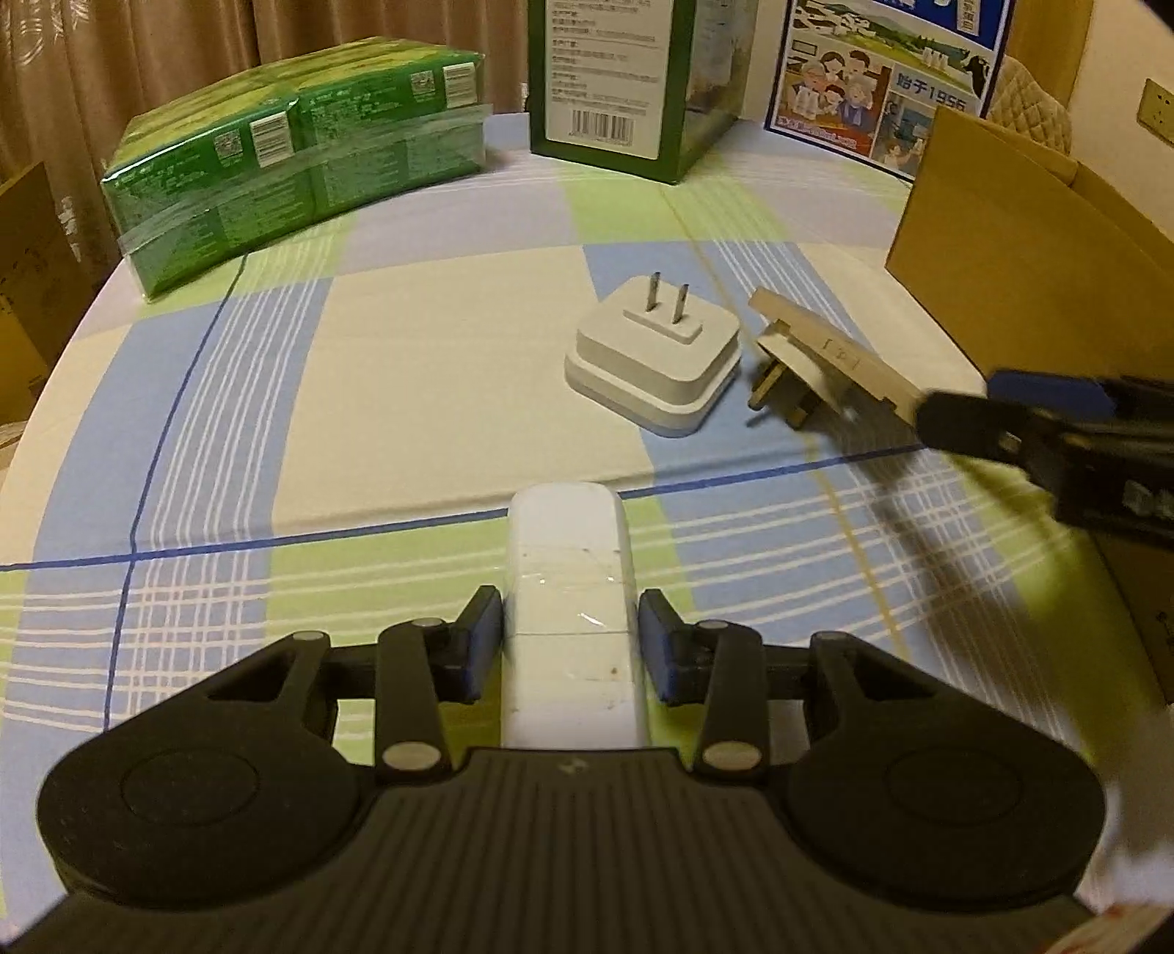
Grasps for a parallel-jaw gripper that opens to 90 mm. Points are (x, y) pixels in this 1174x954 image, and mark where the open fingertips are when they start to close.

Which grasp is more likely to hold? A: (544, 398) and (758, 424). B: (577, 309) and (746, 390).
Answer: B

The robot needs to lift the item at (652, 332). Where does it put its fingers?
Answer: [[580, 312], [740, 390]]

